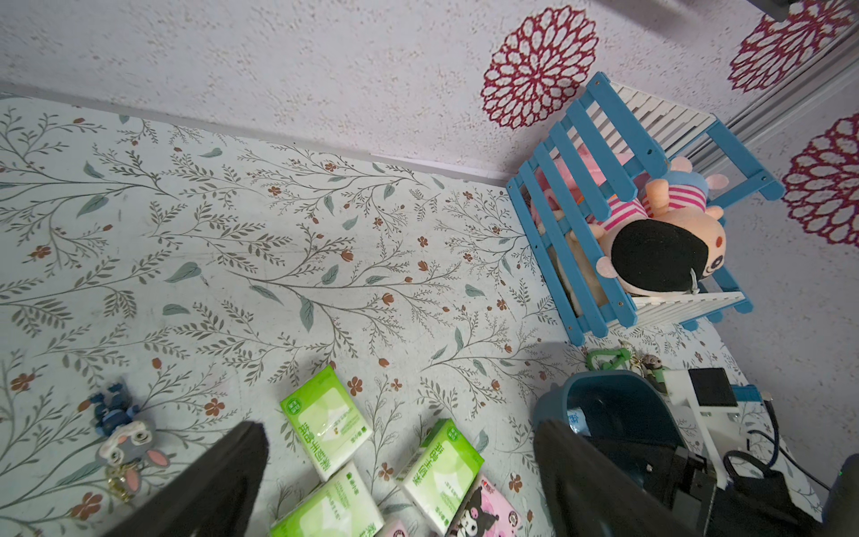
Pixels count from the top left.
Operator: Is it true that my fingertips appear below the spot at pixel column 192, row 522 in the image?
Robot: no
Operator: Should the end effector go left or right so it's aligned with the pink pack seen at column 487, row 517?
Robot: right
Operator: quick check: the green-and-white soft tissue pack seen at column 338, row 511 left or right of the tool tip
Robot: left
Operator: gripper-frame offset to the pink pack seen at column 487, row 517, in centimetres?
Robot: 7.5 right, 23.7 down, 8.9 forward
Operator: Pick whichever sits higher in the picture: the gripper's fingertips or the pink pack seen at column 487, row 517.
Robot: the gripper's fingertips
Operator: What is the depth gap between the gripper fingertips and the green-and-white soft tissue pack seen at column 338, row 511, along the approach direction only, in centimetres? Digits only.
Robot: 7.4
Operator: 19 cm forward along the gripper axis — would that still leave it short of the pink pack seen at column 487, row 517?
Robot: no
